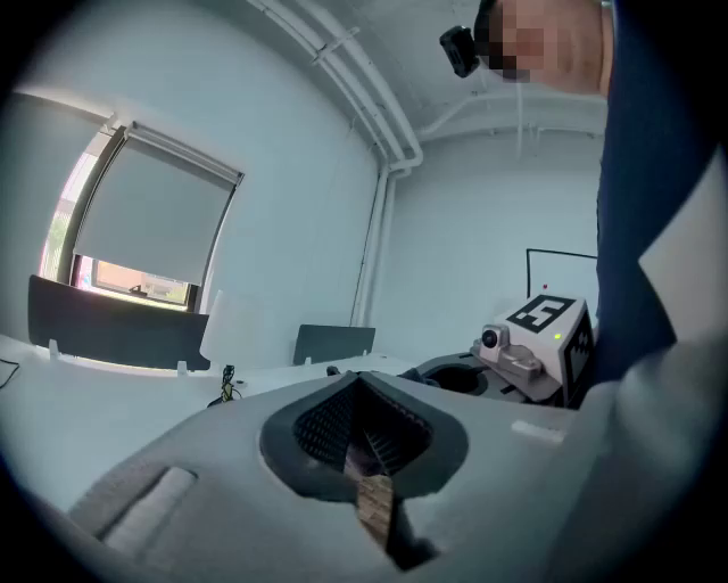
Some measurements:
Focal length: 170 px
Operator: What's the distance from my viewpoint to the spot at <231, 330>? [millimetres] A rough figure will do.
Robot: Depth: 363 millimetres.
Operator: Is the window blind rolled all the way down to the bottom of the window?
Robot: No, it isn't.
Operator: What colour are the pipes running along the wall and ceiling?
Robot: The pipes are white.
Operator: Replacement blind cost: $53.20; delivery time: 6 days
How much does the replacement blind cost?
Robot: The replacement blind costs $53.20.
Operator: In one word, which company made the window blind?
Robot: Unknown
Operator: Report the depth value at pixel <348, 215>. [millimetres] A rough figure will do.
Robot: The depth is 1289 millimetres.
